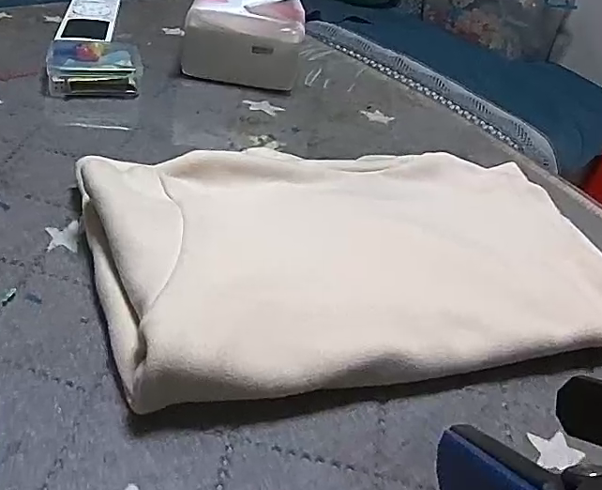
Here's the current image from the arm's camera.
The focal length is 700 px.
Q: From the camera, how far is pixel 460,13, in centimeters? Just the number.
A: 205.9
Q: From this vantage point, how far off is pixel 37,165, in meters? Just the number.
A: 0.360
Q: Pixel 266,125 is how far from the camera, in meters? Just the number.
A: 0.461
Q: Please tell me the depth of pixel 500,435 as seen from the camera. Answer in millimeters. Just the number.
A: 261
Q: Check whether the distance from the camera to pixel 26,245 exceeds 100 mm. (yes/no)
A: Yes
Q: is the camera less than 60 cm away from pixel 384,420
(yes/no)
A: Yes
